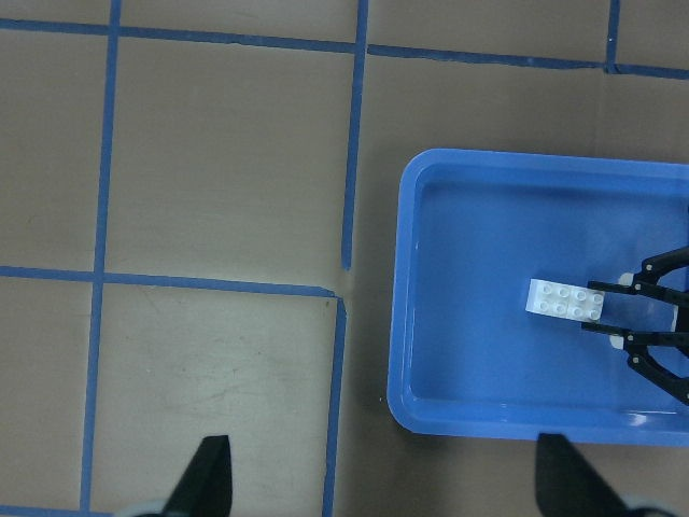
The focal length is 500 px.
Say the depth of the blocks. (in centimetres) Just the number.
47.7
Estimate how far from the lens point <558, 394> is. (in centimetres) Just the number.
49.9
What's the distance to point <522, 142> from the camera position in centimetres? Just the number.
49.4
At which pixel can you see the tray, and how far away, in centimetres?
<403, 322>, 46.5 cm
